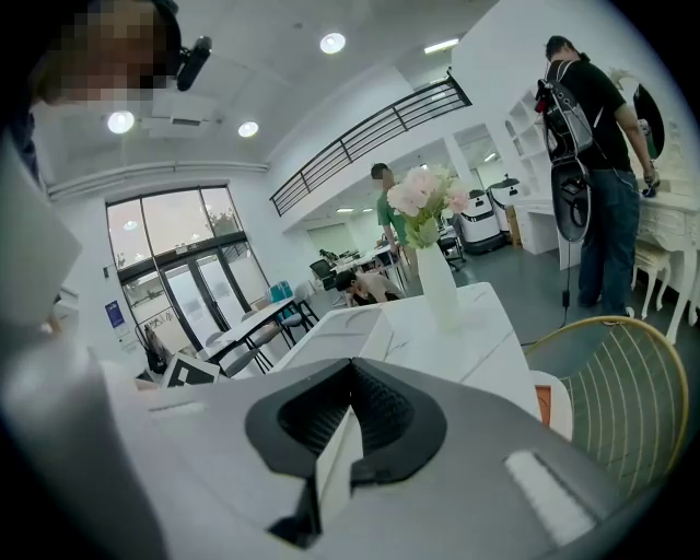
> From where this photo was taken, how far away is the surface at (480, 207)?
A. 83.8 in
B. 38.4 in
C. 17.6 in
A. 83.8 in
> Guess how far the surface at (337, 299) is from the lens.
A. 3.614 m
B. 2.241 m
A. 3.614 m
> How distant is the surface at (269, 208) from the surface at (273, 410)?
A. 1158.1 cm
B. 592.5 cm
B. 592.5 cm
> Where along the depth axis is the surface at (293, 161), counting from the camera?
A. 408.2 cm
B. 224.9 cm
A. 408.2 cm
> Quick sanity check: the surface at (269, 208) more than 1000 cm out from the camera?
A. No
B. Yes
A. No
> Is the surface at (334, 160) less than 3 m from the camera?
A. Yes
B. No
B. No
